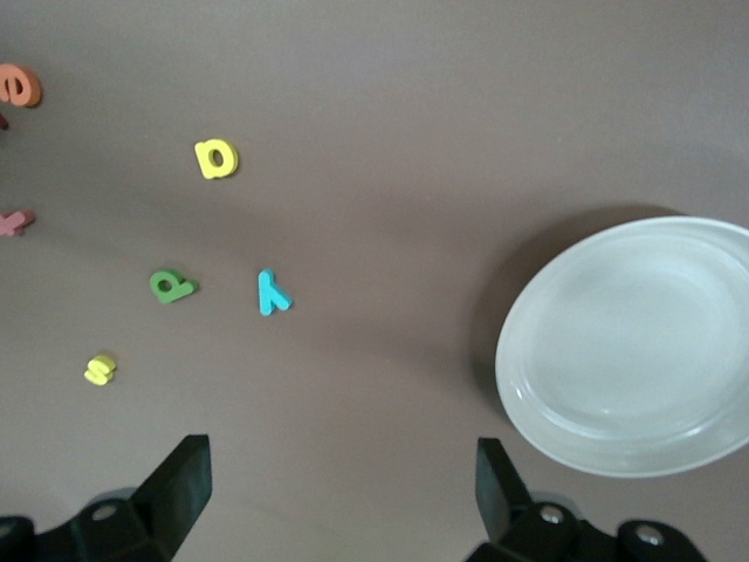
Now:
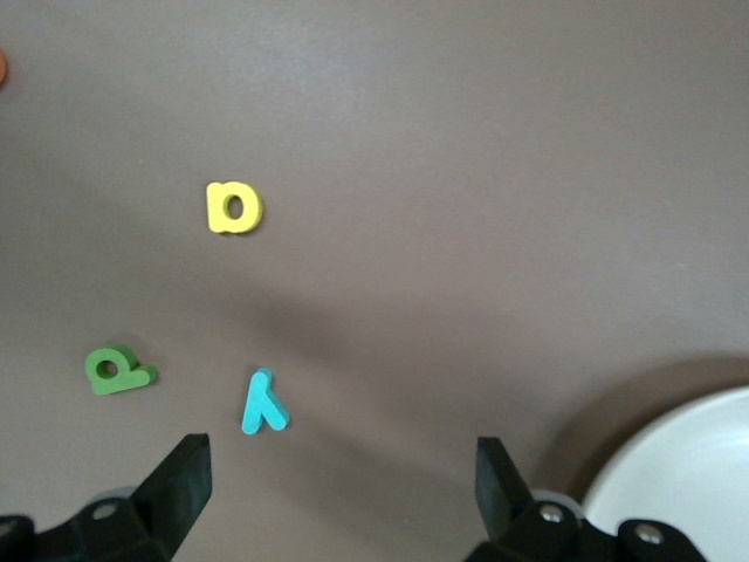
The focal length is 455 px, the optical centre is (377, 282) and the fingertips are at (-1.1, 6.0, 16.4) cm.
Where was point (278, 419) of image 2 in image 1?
[283, 302]
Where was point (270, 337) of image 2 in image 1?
[265, 246]
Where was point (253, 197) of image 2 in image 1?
[228, 148]
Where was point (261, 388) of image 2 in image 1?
[266, 282]
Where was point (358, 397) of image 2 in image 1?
[336, 278]
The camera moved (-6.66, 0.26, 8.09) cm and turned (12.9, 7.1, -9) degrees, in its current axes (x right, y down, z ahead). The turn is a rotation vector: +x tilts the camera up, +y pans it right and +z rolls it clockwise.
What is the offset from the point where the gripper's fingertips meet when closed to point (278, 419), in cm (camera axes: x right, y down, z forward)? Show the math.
Match in image 1: (283, 302)
Lens distortion: small
Without the rotation = (283, 302) rotated by (-12.9, -7.1, 9) degrees = (208, 389)
Disparity in x = 208 - 278 = -70 px
Pixels from centre = 208 - 377 = -169 px
Depth = (focal length * move right - pixels from centre * move ahead) / disparity = (455 * (-6.66) - (-169) * 8.09) / (-70) = (-3030.3 - (-1367.21)) / (-70) = -1663.09 / (-70) = 23.8 cm
Right of the camera = (x - centre x) * depth / focal length = (278 - 377) * 23.8 / 455 = -5.2 cm
Down from the camera = (y - centre y) * depth / focal length = (419 - 282) * 23.8 / 455 = 7.2 cm
Offset = (right, down, depth) - fingertips = (-5.2, 7.2, 23.8) - (-1.1, 6.0, 16.4) = (-4.1, 1.2, 7.4) cm
Between the fingers? no
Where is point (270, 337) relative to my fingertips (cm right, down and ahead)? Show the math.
Match in image 1: (265, 246)
Lens distortion: small
Without the rotation = (265, 246) rotated by (-12.9, -7.1, 9) degrees = (202, 327)
Disparity in x = 202 - 270 = -68 px
Pixels from centre = 202 - 377 = -175 px
Depth = (focal length * move right - pixels from centre * move ahead) / disparity = (455 * (-6.66) - (-175) * 8.09) / (-68) = (-3030.3 - (-1415.75)) / (-68) = -1614.55 / (-68) = 23.7 cm
Right of the camera = (x - centre x) * depth / focal length = (270 - 377) * 23.7 / 455 = -5.6 cm
Down from the camera = (y - centre y) * depth / focal length = (337 - 282) * 23.7 / 455 = 2.9 cm
Offset = (right, down, depth) - fingertips = (-5.6, 2.9, 23.7) - (-1.1, 6.0, 16.4) = (-4.5, -3.1, 7.3) cm
Between the fingers? no
